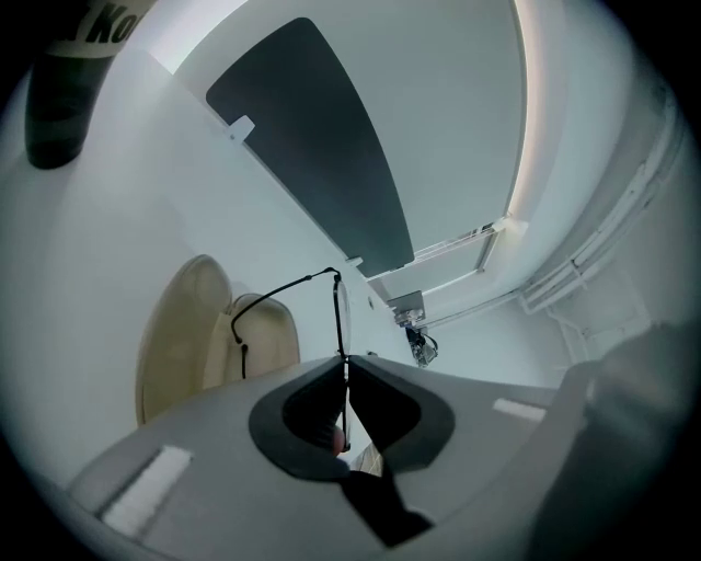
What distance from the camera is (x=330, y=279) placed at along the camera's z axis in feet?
1.459

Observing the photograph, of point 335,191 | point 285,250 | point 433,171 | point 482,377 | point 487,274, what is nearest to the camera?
point 285,250

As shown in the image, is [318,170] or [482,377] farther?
[482,377]

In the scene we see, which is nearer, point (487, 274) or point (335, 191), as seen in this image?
point (335, 191)

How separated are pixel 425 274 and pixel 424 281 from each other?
12.5 cm

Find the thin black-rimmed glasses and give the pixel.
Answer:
(337, 312)

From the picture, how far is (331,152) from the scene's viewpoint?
303 mm

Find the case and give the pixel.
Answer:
[181, 330]

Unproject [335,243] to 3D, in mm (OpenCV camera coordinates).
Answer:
(-43, -117, 549)

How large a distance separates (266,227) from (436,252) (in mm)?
1103

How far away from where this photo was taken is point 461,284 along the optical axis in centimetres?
156.1

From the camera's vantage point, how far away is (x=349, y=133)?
0.271m

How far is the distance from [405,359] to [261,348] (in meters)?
1.241

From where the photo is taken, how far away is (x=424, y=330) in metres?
2.159

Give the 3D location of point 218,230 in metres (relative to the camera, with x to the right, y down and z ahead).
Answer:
(-0.172, -0.063, 0.182)

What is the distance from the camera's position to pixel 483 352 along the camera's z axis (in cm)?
208.4

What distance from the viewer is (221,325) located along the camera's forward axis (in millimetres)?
137

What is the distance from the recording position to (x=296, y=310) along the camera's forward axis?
281mm

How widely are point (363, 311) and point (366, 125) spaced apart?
0.557 metres
